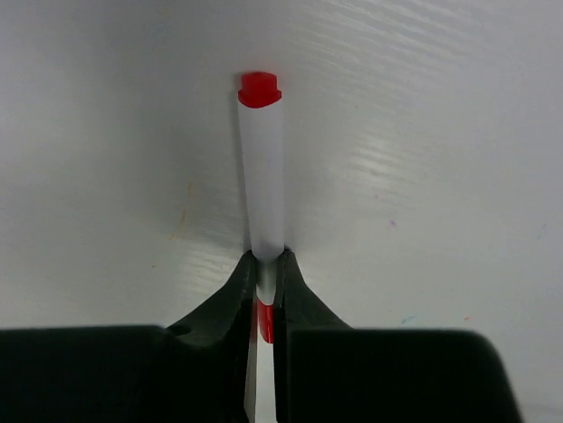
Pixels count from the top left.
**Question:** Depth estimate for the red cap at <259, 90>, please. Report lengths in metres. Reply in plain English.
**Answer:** The z-distance from the camera to the red cap at <259, 90> is 0.100 meters.

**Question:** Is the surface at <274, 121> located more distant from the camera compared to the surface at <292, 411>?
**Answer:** Yes.

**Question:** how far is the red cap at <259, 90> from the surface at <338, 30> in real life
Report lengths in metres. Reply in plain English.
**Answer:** From the surface at <338, 30> to the red cap at <259, 90> it is 0.027 meters.

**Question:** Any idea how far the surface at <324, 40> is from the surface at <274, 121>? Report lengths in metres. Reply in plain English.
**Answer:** The surface at <274, 121> lies at a distance from the surface at <324, 40> of about 0.026 meters.

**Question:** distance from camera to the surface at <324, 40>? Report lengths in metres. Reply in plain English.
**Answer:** Looking through the camera, the surface at <324, 40> is about 0.098 meters away.

